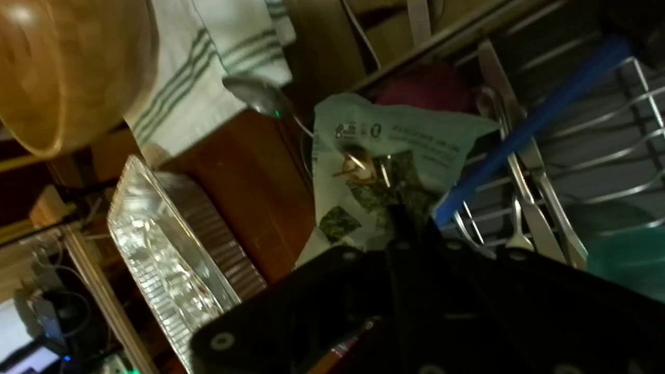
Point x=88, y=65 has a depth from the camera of 37.2 cm.
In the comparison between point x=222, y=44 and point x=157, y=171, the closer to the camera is point x=222, y=44.
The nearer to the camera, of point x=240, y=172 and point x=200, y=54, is point x=200, y=54.
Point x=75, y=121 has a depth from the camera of 40.7 cm.
